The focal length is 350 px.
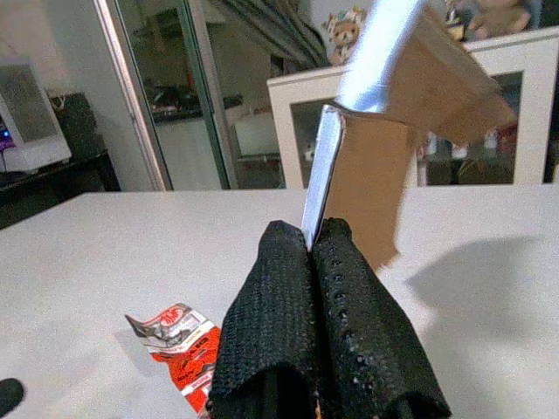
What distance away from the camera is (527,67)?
80.9 cm

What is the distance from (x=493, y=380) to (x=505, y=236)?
201mm

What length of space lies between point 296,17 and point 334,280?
1.307 metres

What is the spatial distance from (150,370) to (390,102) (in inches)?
11.48

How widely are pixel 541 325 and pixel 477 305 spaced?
0.145ft

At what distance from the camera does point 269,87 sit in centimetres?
100.7

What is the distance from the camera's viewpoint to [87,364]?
12.63 inches

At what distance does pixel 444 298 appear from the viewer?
1.013 ft

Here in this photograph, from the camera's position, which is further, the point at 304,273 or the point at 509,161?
the point at 509,161

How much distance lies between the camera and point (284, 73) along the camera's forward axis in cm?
134.6

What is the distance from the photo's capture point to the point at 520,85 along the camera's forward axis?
0.827 m

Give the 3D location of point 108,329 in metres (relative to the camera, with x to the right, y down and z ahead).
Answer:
(-0.174, 0.129, 0.363)

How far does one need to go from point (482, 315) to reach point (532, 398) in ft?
0.244

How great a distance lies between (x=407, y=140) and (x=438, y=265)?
0.813 ft

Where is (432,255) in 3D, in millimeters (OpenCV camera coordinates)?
(165, 54, 372)

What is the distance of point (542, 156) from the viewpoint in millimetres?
872

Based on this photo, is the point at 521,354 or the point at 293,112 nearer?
the point at 521,354

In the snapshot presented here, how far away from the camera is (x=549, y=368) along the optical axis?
9.00 inches

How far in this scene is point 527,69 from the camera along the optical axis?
0.810 m

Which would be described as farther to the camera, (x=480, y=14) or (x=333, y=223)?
(x=480, y=14)

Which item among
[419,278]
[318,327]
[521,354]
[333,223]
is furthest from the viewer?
[419,278]

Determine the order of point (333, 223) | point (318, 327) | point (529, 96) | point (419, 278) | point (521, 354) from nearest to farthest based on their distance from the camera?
point (318, 327), point (333, 223), point (521, 354), point (419, 278), point (529, 96)

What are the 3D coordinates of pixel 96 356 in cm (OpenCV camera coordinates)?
(-16.9, 14.2, 32.8)
